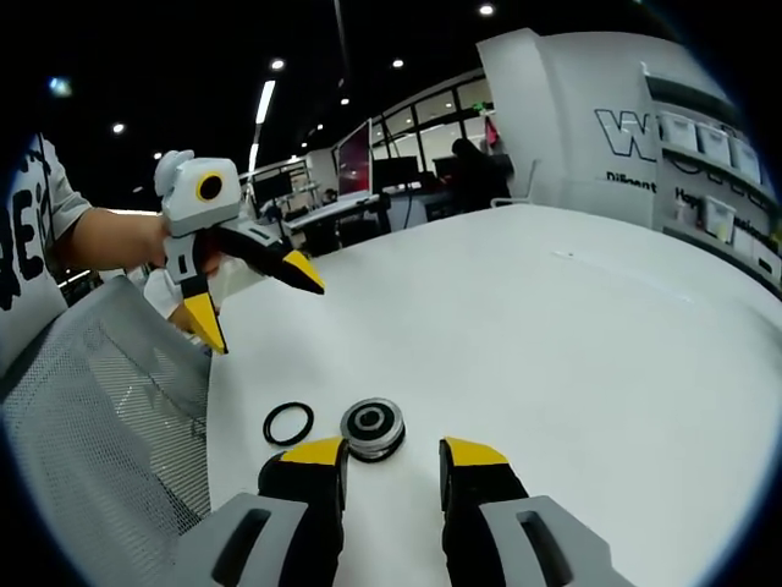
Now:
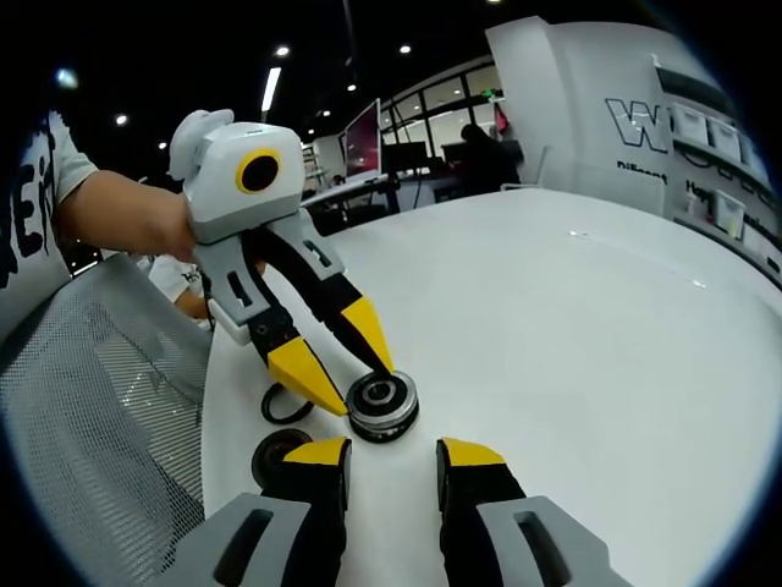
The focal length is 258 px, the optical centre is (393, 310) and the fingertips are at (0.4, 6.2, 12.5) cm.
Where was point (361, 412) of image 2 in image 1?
[353, 436]
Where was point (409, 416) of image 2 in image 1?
[397, 439]
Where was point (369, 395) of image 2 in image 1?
[361, 421]
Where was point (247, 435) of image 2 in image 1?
[251, 455]
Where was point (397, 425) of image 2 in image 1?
[386, 447]
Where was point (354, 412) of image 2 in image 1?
[348, 436]
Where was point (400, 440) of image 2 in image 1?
[389, 460]
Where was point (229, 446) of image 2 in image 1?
[234, 464]
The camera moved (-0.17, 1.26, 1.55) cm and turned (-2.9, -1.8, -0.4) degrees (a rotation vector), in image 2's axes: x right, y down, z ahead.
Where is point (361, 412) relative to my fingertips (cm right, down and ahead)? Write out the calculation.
In image 1: (353, 436)
Lens distortion: small
Without the rotation = (353, 436) rotated by (2.9, 1.8, 0.4) degrees = (361, 419)
Parallax in y = 419 - 412 = 7 px, too small to triangulate
Depth by eye ≈ 13.5 cm
Right of the camera ≈ -1.8 cm
Down from the camera ≈ 5.7 cm
Offset = (right, down, depth) - fingertips = (-1.8, 5.7, 13.5) - (0.4, 6.2, 12.5) = (-2.2, -0.5, 1.0) cm
Between the fingers? maybe
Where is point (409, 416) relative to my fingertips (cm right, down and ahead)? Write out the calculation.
In image 1: (397, 439)
Lens distortion: small
Without the rotation = (397, 439) rotated by (2.9, 1.8, 0.4) degrees = (404, 423)
Parallax in y = 423 - 416 = 7 px, too small to triangulate
Depth by eye ≈ 13.4 cm
Right of the camera ≈ 0.9 cm
Down from the camera ≈ 5.8 cm
Offset = (right, down, depth) - fingertips = (0.9, 5.8, 13.4) - (0.4, 6.2, 12.5) = (0.5, -0.4, 0.9) cm
Between the fingers? maybe
